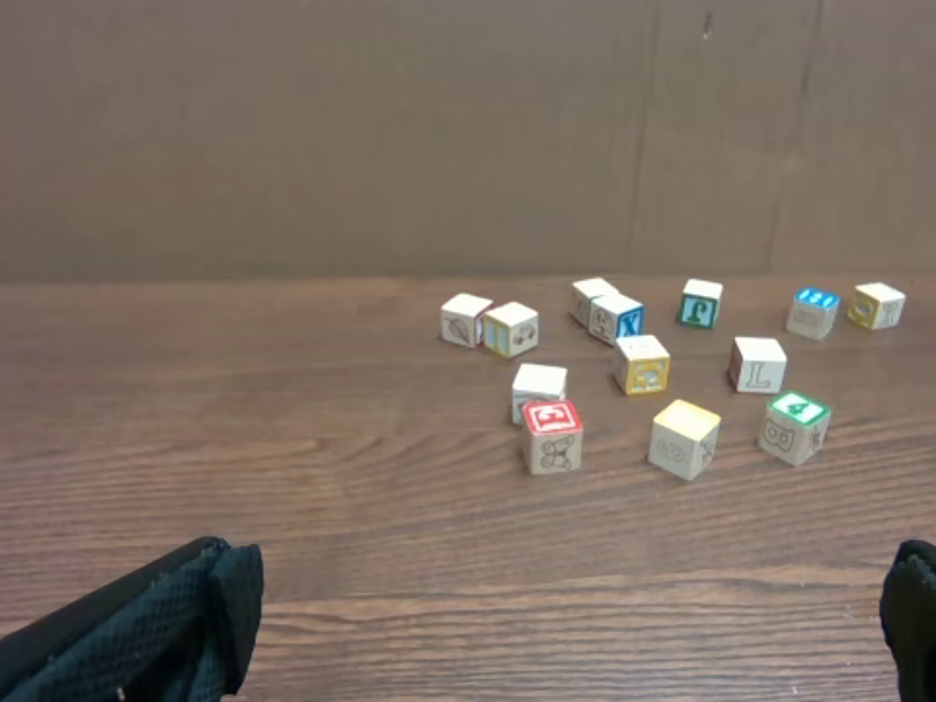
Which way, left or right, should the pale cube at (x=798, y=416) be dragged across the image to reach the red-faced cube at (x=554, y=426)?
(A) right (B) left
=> (B) left
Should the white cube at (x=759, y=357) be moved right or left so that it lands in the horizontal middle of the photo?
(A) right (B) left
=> (B) left
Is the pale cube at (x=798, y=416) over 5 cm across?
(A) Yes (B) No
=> (B) No
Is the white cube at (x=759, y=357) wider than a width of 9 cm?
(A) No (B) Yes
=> (A) No
